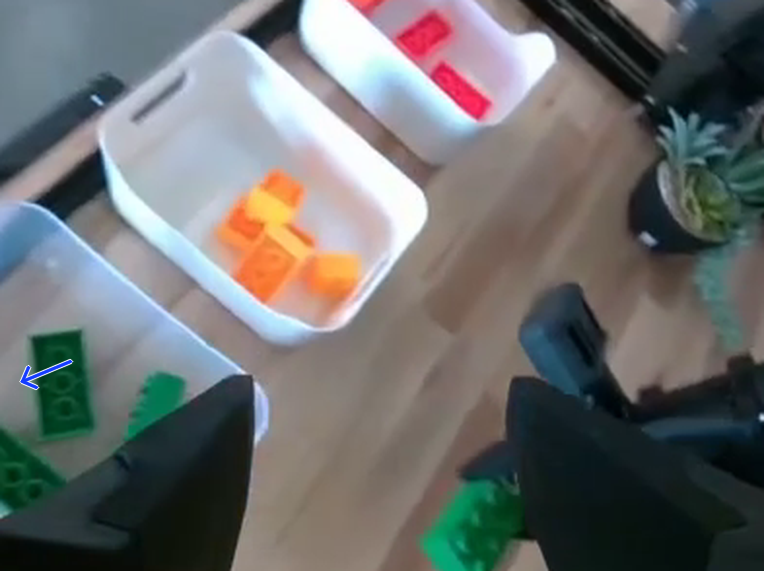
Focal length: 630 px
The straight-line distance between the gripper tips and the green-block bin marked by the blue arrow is 353 mm.
